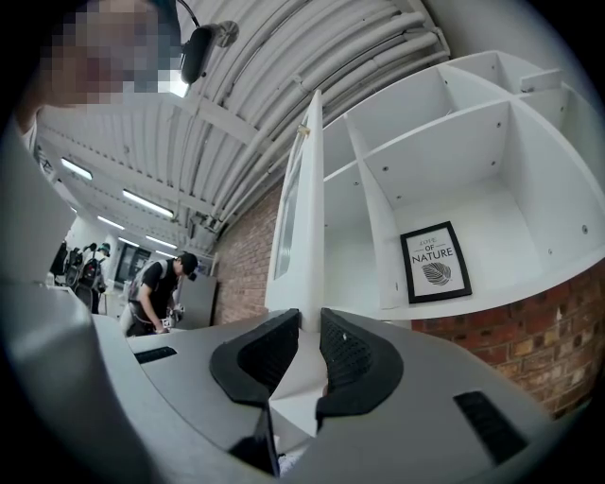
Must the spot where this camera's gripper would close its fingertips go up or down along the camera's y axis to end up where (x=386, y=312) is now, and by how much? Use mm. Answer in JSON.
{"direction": "down", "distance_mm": 42}

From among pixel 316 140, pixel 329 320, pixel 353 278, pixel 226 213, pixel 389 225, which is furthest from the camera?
pixel 226 213

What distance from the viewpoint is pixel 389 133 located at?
44.3 cm

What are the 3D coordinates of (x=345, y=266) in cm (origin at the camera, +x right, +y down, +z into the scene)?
(13.5, 9.2, 48.7)

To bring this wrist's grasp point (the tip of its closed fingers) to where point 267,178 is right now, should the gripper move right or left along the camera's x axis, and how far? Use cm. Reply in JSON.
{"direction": "left", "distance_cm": 43.5}

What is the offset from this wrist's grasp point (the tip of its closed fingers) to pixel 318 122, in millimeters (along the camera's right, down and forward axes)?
(25, -244, 88)

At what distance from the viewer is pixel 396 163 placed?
0.277 metres

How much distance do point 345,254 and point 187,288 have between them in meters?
2.135

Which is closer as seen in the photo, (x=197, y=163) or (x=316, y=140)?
(x=316, y=140)

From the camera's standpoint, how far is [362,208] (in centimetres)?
44.2

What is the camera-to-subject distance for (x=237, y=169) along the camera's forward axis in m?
1.347

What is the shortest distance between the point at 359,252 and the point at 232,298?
4.926 ft

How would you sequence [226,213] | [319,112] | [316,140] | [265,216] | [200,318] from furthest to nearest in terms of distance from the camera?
[226,213], [200,318], [265,216], [319,112], [316,140]

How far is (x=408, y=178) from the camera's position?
0.308 m

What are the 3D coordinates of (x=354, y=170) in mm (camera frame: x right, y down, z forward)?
(114, -168, 317)

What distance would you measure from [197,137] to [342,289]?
2245 millimetres

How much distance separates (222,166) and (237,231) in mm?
982

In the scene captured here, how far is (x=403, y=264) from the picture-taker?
1.065 ft

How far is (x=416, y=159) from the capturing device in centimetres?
25.5

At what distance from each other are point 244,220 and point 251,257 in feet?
2.866

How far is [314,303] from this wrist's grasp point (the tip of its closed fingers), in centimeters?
1.4

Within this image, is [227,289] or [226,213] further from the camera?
[226,213]

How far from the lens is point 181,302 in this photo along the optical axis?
1441 millimetres

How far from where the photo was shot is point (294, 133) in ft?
3.369

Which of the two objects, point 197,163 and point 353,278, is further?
point 197,163

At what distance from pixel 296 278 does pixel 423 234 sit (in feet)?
1.311

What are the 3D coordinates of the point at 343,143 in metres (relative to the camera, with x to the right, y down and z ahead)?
(0.151, -0.401, 0.517)
